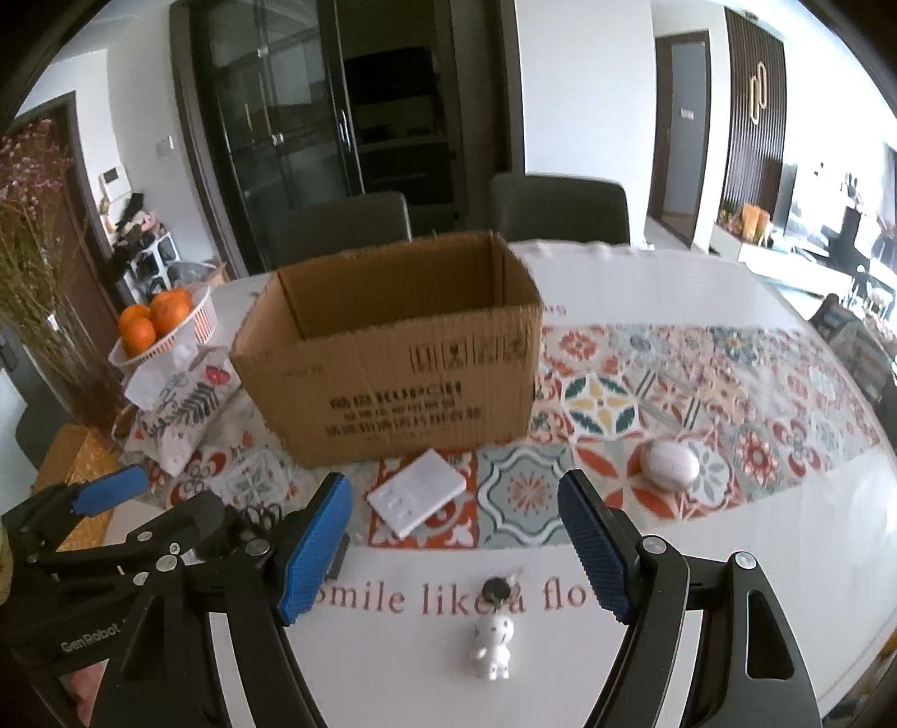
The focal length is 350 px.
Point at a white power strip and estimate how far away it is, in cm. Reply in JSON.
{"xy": [417, 498], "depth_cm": 27.4}
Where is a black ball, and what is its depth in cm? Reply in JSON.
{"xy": [496, 587], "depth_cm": 22.4}
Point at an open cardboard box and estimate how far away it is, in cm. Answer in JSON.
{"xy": [392, 381], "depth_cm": 24.7}
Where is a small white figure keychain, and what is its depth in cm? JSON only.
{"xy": [496, 644], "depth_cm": 18.2}
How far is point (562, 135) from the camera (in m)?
1.089
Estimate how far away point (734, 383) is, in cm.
34.6
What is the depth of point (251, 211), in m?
1.416
